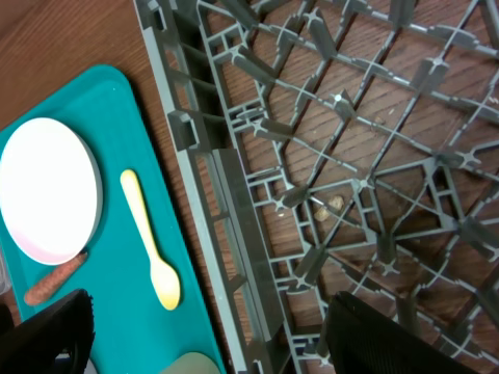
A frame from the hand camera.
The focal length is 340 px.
Identify whether the dish rack seen at column 250, row 105 is left or right of the gripper in the image. -> My answer: right.
How far in front of the tool tip does the dish rack seen at column 250, row 105 sit along the approach axis, ignoring sideways offset? -> Around 23.4 cm forward.
My hand camera: how far up or down to the dish rack seen at column 250, row 105 from my aim? -> I'd say 1.1 cm up.
